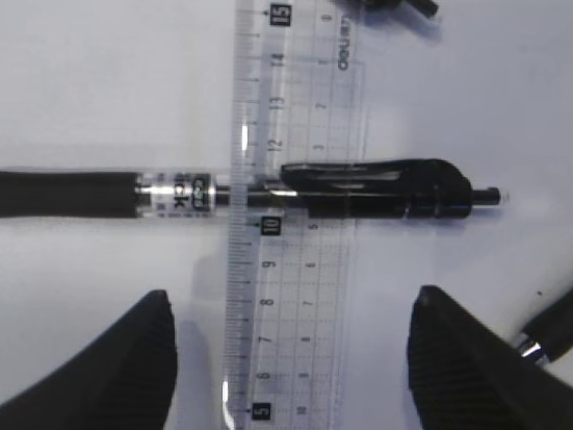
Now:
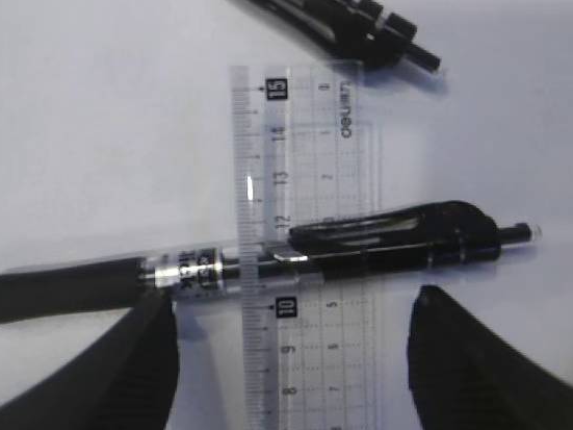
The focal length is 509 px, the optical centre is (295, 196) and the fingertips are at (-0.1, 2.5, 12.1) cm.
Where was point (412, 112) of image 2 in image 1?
[405, 56]
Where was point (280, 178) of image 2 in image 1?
[276, 103]
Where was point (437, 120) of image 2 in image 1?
[427, 66]
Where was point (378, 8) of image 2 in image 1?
out of view
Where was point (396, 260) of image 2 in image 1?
[376, 207]
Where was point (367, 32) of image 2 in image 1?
out of view
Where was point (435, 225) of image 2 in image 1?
[416, 179]
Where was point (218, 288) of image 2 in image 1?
[209, 211]
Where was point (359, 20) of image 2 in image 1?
out of view
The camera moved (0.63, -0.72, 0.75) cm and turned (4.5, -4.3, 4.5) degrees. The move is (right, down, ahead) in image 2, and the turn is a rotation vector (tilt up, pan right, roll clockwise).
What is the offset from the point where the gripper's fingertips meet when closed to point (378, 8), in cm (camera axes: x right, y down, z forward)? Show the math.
Same point in image 1: out of view, so can't triangulate
Depth by eye ≈ 12.3 cm
Right of the camera = (x − centre x) × depth / focal length = (378 − 295) × 12.3 / 509 = 2.0 cm
Down from the camera = (y − centre y) × depth / focal length = (8 − 196) × 12.3 / 509 = -4.5 cm
From the fingertips = (right, down, depth) − fingertips = (2.0, -4.5, 12.3) − (-0.1, 2.5, 12.1) = (2.1, -7.0, 0.2) cm
Between the fingers? no
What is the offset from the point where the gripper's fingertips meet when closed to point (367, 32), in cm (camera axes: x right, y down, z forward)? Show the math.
Same point in image 1: out of view, so can't triangulate
Depth by eye ≈ 12.2 cm
Right of the camera = (x − centre x) × depth / focal length = (367 − 295) × 12.2 / 509 = 1.7 cm
Down from the camera = (y − centre y) × depth / focal length = (32 − 196) × 12.2 / 509 = -3.9 cm
From the fingertips = (right, down, depth) − fingertips = (1.7, -3.9, 12.2) − (-0.1, 2.5, 12.1) = (1.8, -6.4, 0.1) cm
Between the fingers? no
